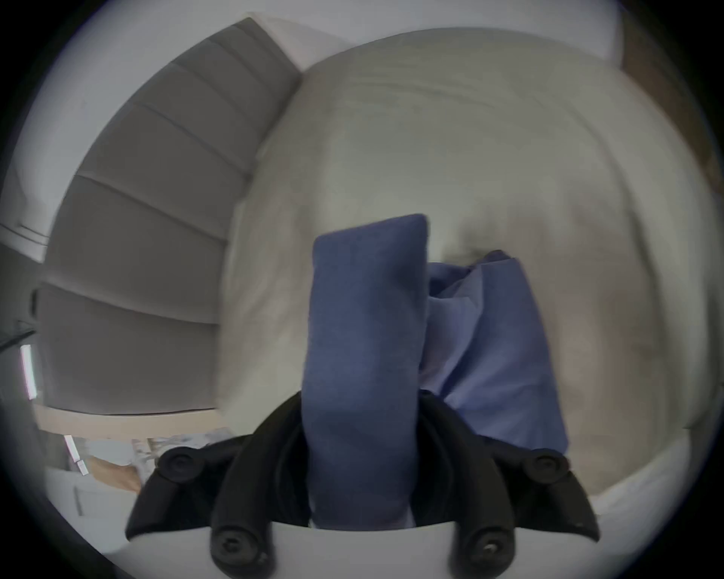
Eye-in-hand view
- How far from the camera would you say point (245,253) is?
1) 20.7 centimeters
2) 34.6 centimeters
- 2)
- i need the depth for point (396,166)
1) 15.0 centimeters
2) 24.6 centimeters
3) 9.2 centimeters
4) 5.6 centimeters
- 2)
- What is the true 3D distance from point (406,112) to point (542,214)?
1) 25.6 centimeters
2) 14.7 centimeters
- 1)
